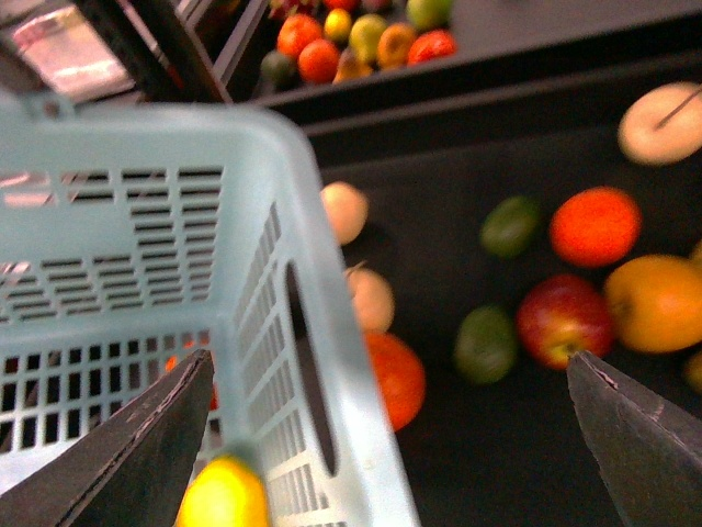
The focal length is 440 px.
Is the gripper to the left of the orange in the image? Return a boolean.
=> True
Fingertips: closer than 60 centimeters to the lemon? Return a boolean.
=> True
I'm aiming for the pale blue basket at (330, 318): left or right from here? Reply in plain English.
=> The pale blue basket lies to the gripper's left.
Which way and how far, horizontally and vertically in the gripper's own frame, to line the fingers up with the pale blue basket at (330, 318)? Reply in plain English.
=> Go 1.7 centimeters to the left and 4.1 centimeters down.
